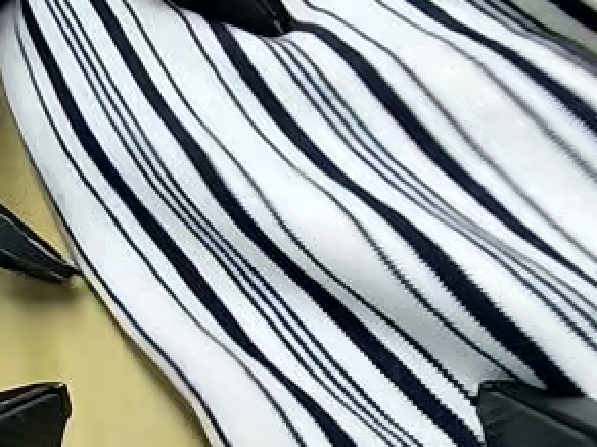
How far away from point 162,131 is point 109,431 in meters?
0.064

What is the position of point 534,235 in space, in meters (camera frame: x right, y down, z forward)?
(0.037, 0.002, 0.101)

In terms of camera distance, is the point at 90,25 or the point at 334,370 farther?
the point at 90,25

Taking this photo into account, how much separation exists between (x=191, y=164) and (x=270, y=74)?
2.5 centimetres

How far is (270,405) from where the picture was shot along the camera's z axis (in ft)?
0.328

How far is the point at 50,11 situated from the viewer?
0.169m

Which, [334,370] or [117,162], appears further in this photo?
[117,162]

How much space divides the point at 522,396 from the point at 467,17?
7.7cm

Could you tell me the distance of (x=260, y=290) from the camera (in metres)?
0.112

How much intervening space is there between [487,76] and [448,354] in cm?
5.1

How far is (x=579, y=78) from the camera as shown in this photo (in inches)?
4.40

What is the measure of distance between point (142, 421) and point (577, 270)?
79 millimetres

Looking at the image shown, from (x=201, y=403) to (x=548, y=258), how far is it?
0.203ft

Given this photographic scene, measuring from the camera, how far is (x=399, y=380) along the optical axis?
98 mm

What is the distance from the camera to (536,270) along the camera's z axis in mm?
97

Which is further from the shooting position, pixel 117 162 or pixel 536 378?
pixel 117 162

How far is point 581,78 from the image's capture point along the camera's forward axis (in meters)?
0.112

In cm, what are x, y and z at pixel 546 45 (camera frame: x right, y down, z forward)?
(4.3, -3.0, 11.9)

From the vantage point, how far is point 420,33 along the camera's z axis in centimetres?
13.1

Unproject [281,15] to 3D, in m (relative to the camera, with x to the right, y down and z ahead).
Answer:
(-0.004, -0.043, 0.146)

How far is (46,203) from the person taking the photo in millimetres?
145
